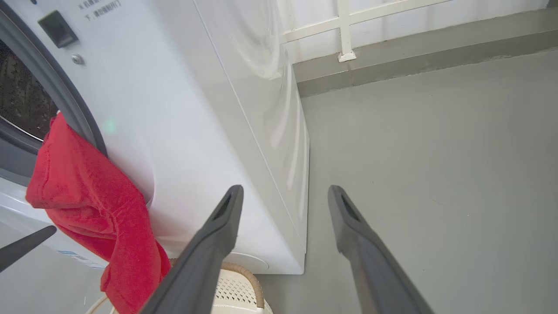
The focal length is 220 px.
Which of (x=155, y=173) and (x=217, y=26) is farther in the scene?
(x=155, y=173)

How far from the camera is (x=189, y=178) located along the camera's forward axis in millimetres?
235

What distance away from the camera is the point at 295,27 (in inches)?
38.07

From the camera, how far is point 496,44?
740 millimetres

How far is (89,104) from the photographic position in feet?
0.670

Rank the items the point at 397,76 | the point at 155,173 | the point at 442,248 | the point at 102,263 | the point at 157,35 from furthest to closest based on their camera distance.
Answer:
the point at 397,76 > the point at 102,263 > the point at 442,248 > the point at 155,173 > the point at 157,35

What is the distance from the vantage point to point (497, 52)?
29.72 inches

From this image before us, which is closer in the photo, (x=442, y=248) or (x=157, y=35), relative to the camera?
(x=157, y=35)

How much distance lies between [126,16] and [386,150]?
0.636m

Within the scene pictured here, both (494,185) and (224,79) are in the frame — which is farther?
(494,185)

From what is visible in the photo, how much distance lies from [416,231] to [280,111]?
366 millimetres

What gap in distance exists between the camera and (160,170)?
0.762ft

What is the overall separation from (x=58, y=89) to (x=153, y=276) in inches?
9.44

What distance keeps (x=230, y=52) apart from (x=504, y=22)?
1279 millimetres

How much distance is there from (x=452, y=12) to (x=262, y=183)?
50.29 inches

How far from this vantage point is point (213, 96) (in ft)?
0.577

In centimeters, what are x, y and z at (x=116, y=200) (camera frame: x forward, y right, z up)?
(25.4, -19.2, -3.1)

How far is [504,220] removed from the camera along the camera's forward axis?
0.393 m

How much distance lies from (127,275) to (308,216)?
379 millimetres

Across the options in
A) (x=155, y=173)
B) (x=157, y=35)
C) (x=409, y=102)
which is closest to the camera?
(x=157, y=35)

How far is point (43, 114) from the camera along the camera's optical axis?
1.366 feet

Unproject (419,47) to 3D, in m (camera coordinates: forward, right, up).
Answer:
(0.868, 0.595, 0.535)

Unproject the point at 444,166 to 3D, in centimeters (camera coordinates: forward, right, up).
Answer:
(51.8, 41.6, 2.1)
